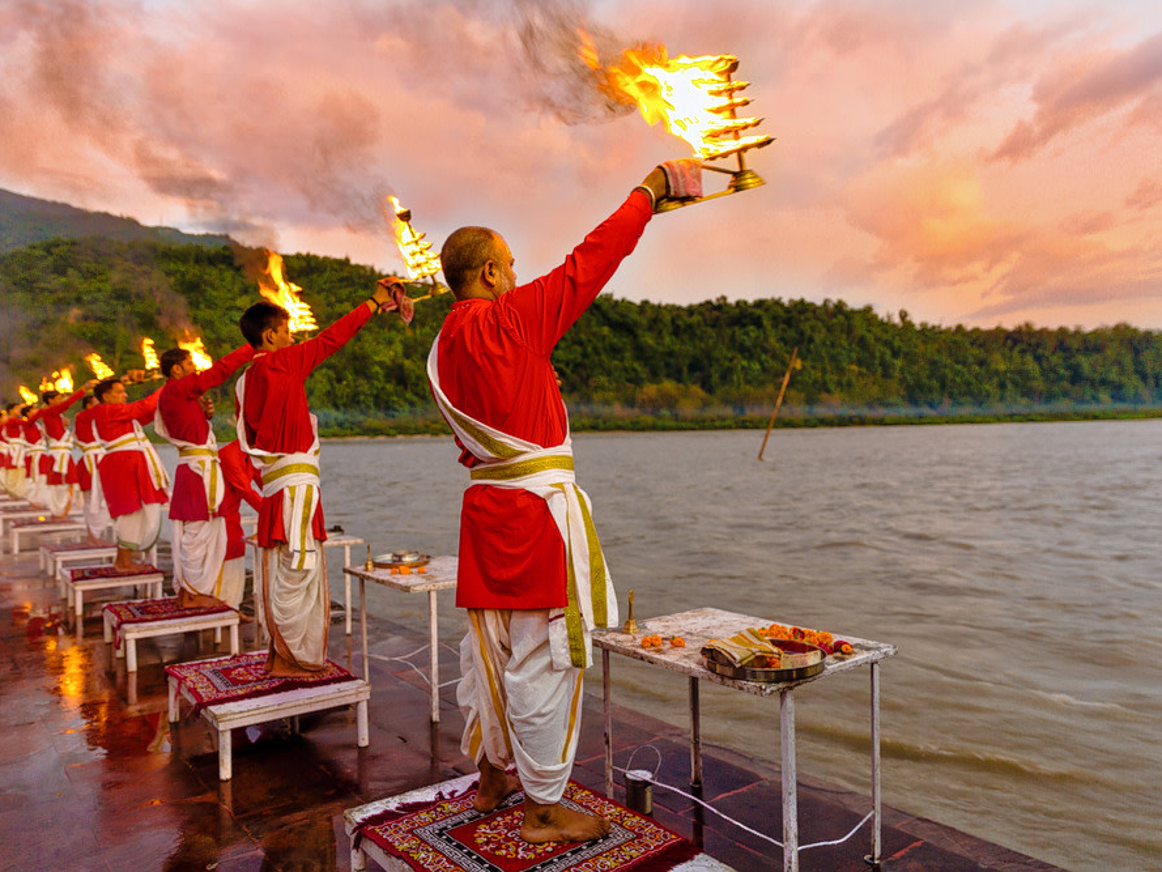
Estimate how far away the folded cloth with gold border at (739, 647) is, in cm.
284.8
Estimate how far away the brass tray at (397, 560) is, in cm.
523.4
